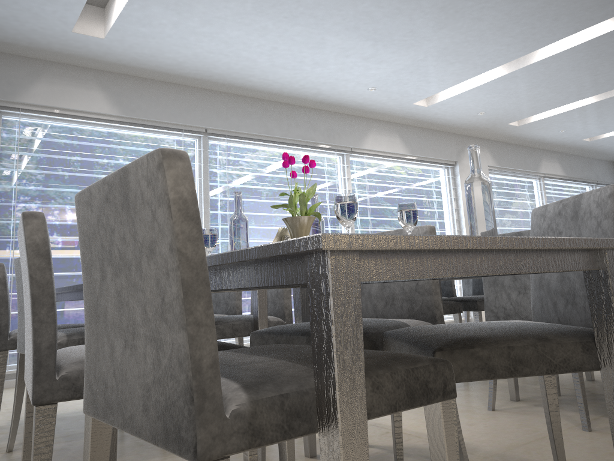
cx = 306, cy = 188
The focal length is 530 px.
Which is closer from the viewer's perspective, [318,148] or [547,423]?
[547,423]

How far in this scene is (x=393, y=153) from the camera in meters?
6.40

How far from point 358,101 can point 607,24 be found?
2.35 meters

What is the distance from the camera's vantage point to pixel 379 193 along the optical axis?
633 centimetres

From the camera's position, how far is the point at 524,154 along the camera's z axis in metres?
7.92

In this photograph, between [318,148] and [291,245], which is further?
[318,148]

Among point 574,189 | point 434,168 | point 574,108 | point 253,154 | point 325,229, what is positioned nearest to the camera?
point 253,154

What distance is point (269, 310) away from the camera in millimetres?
2569

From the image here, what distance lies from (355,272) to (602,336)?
66cm

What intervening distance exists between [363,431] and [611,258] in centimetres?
69

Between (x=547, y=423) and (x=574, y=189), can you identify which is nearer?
(x=547, y=423)

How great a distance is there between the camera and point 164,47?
4179 millimetres

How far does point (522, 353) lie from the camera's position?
1025 millimetres

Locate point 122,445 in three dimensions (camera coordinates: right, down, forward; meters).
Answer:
(-0.74, 1.02, 2.11)

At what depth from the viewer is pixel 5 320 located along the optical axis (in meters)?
2.30

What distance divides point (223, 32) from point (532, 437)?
129 inches

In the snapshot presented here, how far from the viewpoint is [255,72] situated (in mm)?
4768

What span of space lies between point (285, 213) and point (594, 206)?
4.42 m

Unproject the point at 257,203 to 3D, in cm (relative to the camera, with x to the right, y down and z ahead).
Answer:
(-50, 15, 535)

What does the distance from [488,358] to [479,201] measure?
30cm

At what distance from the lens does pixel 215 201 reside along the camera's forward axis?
510 centimetres

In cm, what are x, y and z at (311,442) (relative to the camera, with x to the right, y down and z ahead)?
(2, 88, 183)

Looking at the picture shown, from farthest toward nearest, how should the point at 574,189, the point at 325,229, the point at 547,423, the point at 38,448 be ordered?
the point at 574,189
the point at 325,229
the point at 547,423
the point at 38,448
